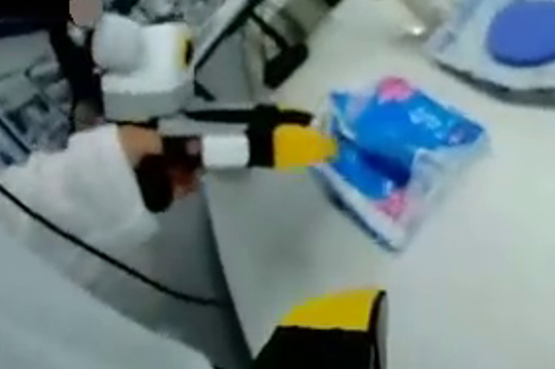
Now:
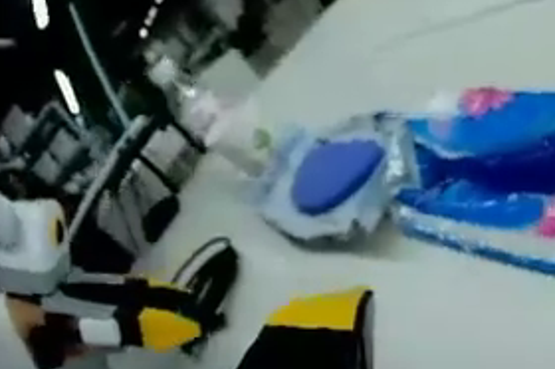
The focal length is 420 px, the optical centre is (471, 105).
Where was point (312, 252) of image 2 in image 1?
[512, 105]
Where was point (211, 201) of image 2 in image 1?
[353, 50]
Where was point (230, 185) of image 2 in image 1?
[382, 35]
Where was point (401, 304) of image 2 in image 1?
out of view
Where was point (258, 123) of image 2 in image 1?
out of view
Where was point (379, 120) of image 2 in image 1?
out of view
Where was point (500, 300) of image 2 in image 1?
out of view
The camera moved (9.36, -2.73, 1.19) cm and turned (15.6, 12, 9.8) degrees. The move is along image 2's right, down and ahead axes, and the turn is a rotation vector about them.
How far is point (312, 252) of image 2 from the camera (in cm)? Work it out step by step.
Same point in image 1: (512, 105)
Lens distortion: too large to triangulate
Estimated depth ≈ 27.6 cm
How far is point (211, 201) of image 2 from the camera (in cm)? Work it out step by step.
Same point in image 1: (353, 50)
Lens distortion: too large to triangulate
Estimated depth ≈ 48.1 cm
